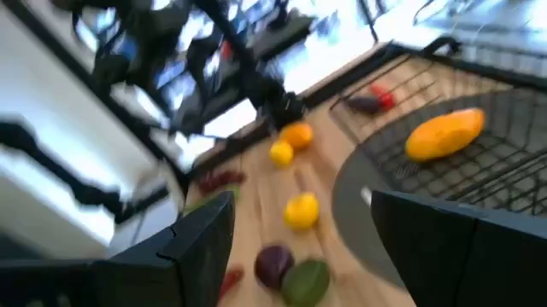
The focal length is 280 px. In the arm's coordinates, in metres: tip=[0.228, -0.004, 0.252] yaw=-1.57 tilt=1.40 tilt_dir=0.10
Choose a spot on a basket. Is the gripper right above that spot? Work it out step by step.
Basket: pixel (511, 167)
Where the gripper would land: below the picture
Error right in the picture: about 0.187 m
Error up in the picture: about 0.207 m
Picture right, in the arm's axes = (cos(yaw), sin(yaw)) = (cos(-1.57), sin(-1.57)) = (0.001, -1.000)
Picture up, in the arm's axes = (-sin(yaw), cos(yaw)) = (1.000, 0.001)
Move = error right * picture right + error up * picture up = 0.187 * (0.001, -1.000) + 0.207 * (1.000, 0.001) = (0.207, -0.187) m
Target = tip + move = (0.228, -0.004) + (0.207, -0.187) = (0.435, -0.191) m
Length of the move = sqrt(0.207^2 + (-0.187)^2) = 0.279 m
Lined up (within 0.02 m)? 0.279 >= 0.02, so no
